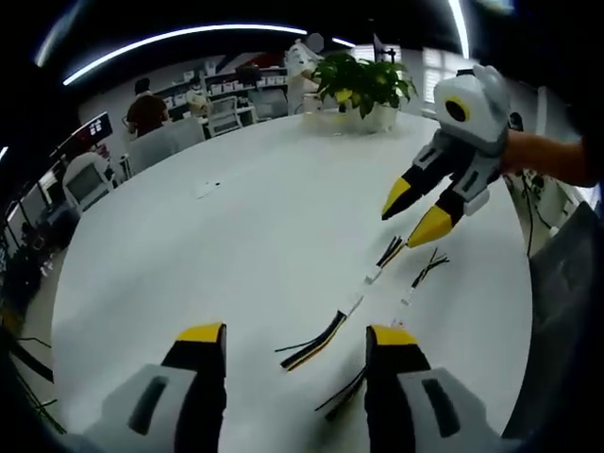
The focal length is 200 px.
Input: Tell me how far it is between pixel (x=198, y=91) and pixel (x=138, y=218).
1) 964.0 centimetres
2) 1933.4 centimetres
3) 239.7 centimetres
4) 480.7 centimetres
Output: 4
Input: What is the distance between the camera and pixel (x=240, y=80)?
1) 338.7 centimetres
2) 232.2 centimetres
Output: 1
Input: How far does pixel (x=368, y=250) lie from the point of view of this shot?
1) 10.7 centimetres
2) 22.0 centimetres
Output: 2
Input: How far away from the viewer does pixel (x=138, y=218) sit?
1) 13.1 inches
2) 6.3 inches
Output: 1
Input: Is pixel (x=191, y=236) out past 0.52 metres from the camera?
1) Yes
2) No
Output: 2
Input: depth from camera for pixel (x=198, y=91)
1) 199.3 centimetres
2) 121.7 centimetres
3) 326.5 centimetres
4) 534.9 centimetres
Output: 3
